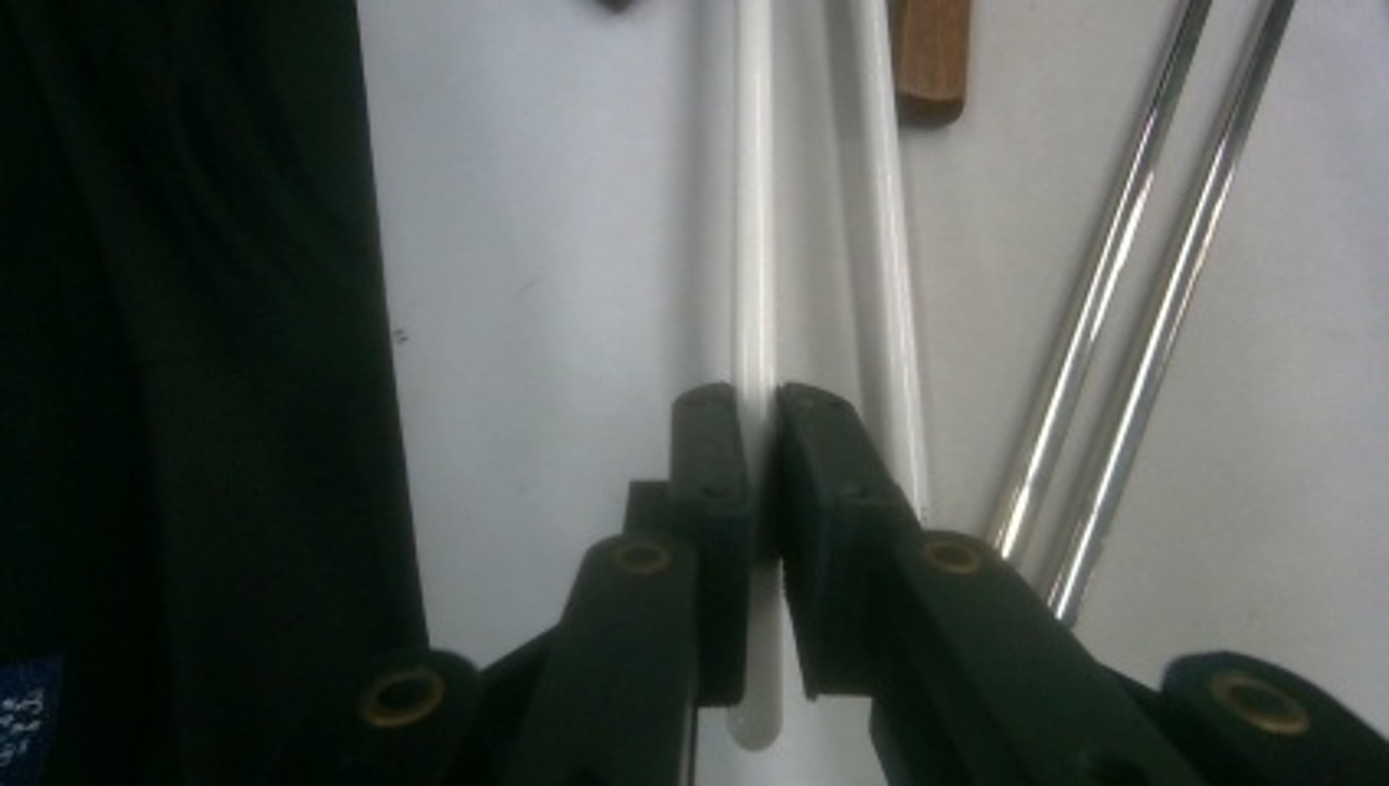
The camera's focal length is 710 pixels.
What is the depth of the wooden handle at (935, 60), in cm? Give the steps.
Actual size ≈ 1.4 cm
Edges: (895, 60), (964, 60)
Size in pixels = 964 - 895 = 69 px
Distance = focal length * actual size / size in pixels = 710 * 1.4 / 69 = 14.4 cm
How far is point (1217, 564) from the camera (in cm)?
13.6
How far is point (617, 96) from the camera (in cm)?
14.8
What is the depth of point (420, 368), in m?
0.139
